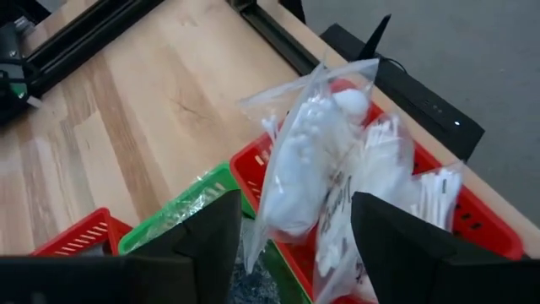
From what the wrist cam shows, up or down to be dead-on the red basket at pixel (98,229)?
=> down
What's the horizontal offset of the green basket at pixel (218,181) from the tool tip in this view? Roughly is fine.
=> 51 millimetres to the left
hmm, the red basket at pixel (98,229)... left of my hand or right?
=> left
In the approach direction, what's the distance between the fingertips and the red basket at pixel (98,229)? Roughly is fine.
=> 108 millimetres
